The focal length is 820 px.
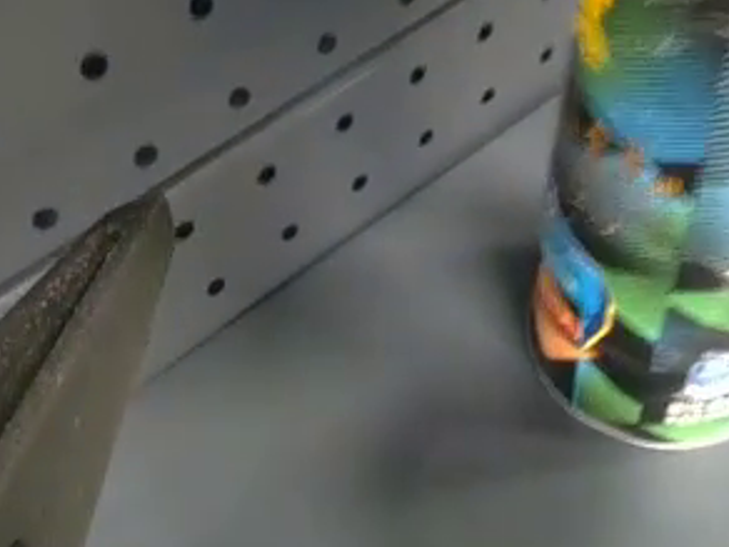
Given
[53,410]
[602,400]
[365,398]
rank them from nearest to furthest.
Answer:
[53,410]
[602,400]
[365,398]

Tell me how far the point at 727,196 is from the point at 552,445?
0.314 ft

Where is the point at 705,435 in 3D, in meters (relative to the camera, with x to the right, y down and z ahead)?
(0.075, 0.036, 0.174)

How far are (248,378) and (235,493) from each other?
0.100 ft

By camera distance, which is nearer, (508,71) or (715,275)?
(715,275)

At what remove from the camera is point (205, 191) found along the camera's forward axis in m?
0.194

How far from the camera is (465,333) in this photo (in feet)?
0.716

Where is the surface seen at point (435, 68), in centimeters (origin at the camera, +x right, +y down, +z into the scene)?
(1.9, -5.4, 21.7)

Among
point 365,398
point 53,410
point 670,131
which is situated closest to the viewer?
point 53,410

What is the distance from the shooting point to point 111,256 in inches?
4.37

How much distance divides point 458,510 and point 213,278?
0.084 meters

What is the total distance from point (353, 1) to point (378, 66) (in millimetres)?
21

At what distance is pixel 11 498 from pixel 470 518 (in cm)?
13.0

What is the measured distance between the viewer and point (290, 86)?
0.191 meters

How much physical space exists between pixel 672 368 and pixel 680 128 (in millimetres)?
58

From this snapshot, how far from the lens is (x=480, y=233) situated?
23.5 cm

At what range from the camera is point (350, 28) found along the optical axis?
191mm

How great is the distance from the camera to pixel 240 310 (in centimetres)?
22.5

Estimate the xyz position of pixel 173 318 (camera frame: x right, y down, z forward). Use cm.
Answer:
(-4.8, 1.1, 21.1)

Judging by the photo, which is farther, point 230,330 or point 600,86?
point 230,330

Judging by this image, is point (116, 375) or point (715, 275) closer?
point (116, 375)

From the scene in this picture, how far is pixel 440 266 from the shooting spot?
9.08 inches

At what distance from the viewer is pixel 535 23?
0.754 feet
